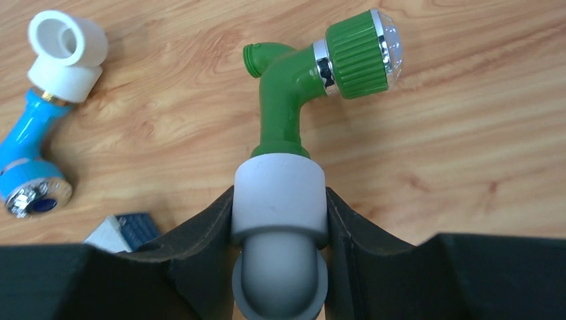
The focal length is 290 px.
camera-nearest of the surface at (98, 140) and the green faucet at (294, 87): The green faucet at (294, 87).
the white elbow fitting at (279, 183) camera range: 107mm.
the surface at (175, 223) distance from lens: 201mm.
the surface at (217, 295) distance from viewpoint: 98mm.
